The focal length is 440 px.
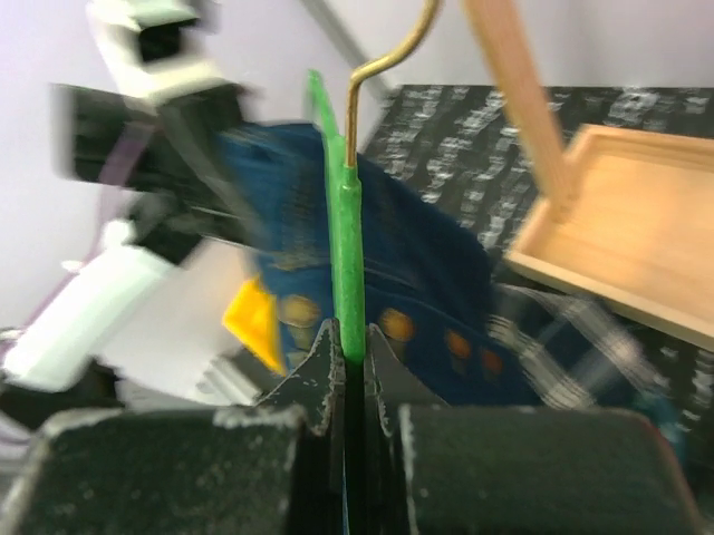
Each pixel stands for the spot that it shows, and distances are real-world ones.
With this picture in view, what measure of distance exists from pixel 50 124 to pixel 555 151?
0.723 m

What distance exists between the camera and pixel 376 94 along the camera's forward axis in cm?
104.2

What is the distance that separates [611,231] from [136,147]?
0.588 metres

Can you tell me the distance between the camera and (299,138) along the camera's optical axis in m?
0.307

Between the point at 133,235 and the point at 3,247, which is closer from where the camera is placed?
the point at 133,235

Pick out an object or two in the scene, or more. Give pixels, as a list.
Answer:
- green hanger (350, 256)

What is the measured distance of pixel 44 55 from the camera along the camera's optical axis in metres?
0.623

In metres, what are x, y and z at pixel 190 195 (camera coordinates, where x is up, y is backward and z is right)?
(0.055, -0.309, -0.122)

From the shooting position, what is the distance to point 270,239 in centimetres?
26.8

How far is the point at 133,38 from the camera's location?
0.266m

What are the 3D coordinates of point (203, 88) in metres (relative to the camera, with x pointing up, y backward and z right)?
(0.123, -0.289, -0.105)

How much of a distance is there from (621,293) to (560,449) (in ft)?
1.874

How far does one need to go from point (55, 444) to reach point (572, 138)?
2.614 feet

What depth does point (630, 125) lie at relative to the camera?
657 mm

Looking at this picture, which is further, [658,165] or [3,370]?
[658,165]

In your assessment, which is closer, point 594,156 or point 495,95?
point 594,156

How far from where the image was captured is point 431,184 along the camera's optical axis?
2.732ft

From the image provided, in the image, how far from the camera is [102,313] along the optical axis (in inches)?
16.21
